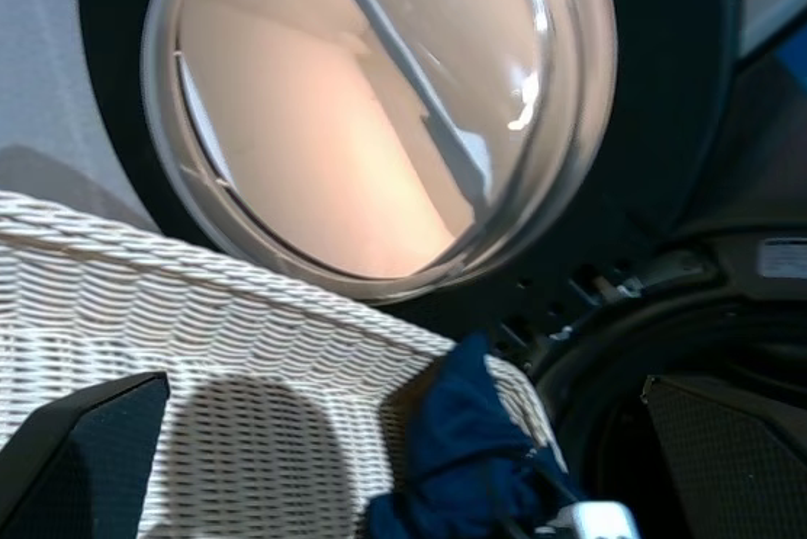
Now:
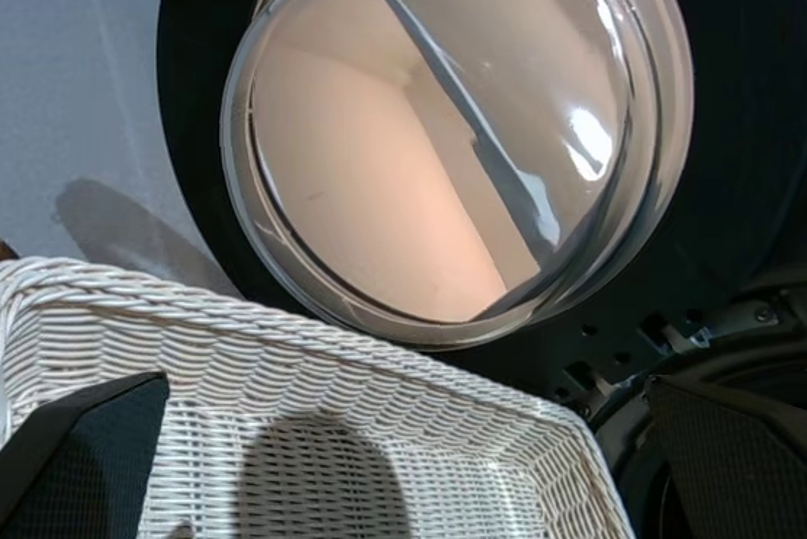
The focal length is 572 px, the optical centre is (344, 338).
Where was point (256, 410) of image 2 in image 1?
[186, 353]
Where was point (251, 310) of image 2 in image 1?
[174, 247]
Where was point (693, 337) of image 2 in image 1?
[622, 286]
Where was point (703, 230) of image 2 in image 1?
[629, 177]
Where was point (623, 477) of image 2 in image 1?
[561, 430]
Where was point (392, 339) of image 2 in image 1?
[329, 288]
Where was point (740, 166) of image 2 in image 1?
[662, 112]
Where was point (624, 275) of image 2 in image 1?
[556, 224]
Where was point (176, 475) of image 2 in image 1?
hidden
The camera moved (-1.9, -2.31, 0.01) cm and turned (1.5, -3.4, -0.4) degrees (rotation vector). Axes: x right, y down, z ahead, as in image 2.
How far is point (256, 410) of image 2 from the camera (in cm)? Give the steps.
Same point in image 1: (186, 353)
Lens distortion: small
Without the rotation = (186, 353) rotated by (-1.5, 3.4, 0.4) degrees = (222, 367)
Shift in y = 367 − 410 = -43 px
Pixels from centre = 367 − 338 = 29 px
Depth = (focal length × move down − pixels from centre × move ahead) ÷ shift = (572 × (-2.31) − 29 × 0.01) ÷ (-43) = (-1321.32 − 0.29) ÷ (-43) = -1321.61 ÷ (-43) = 30.7 cm
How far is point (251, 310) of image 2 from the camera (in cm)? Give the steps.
Same point in image 1: (174, 247)
Lens distortion: small
Without the rotation = (174, 247) rotated by (-1.5, 3.4, 0.4) degrees = (211, 263)
Shift in y = 263 − 310 = -47 px
Pixels from centre = 263 − 338 = -75 px
Depth = (focal length × move down − pixels from centre × move ahead) ÷ shift = (572 × (-2.31) − (-75) × 0.01) ÷ (-47) = (-1321.32 − (-0.75)) ÷ (-47) = -1320.57 ÷ (-47) = 28.1 cm
